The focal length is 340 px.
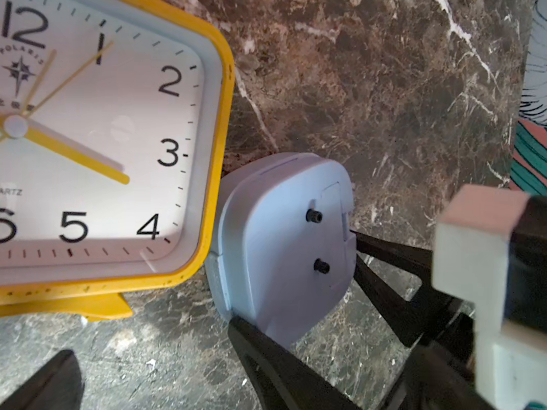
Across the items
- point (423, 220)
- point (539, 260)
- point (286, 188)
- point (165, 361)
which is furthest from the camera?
point (423, 220)

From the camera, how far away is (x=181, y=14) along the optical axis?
0.383 feet

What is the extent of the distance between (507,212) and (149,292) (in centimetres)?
15.2

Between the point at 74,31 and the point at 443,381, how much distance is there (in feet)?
0.46

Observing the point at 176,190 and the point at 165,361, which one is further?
the point at 165,361

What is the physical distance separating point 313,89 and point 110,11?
0.15 meters

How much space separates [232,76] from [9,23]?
0.08 metres

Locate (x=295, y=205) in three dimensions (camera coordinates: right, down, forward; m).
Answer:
(0.010, -0.001, 0.169)

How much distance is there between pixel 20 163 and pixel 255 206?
0.09 meters

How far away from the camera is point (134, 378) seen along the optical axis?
0.18 meters

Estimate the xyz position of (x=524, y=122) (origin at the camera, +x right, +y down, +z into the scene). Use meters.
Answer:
(0.429, -0.137, 0.630)

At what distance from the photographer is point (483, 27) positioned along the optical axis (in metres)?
0.42

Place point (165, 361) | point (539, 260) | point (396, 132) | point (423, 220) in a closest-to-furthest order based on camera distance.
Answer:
1. point (539, 260)
2. point (165, 361)
3. point (396, 132)
4. point (423, 220)

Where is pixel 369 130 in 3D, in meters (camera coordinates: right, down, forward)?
(0.077, -0.059, 0.288)

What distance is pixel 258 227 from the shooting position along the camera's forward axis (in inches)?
6.05

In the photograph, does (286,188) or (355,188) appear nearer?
(286,188)

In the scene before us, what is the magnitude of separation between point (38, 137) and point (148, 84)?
4.2 centimetres

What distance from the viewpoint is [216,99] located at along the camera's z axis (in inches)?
5.41

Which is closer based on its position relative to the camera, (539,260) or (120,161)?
(539,260)

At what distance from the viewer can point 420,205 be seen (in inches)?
14.77

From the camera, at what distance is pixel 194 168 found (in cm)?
14.4

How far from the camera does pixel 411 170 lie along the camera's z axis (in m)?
0.35

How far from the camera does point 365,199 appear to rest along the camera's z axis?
0.989ft
